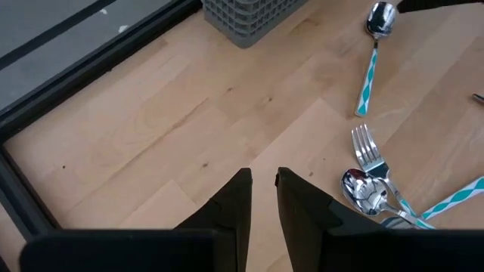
Q1. What's the distance between the gripper's fingertips and the silverware located at 372,162 (inches)? Just the number.
A1. 8.3

Q2. how far do the fingers have to go forward to get to the patterned handle located at 364,100
Measure in inches. Just the number.
A2. 8.0

Q3. Should the hand be moved left or right to match up with the patterned handle located at 364,100?
A3. right

Q4. Could you estimate how far the spoon located at 382,15 is from the fingertips of the gripper (inches)? Just the number.
A4. 13.3

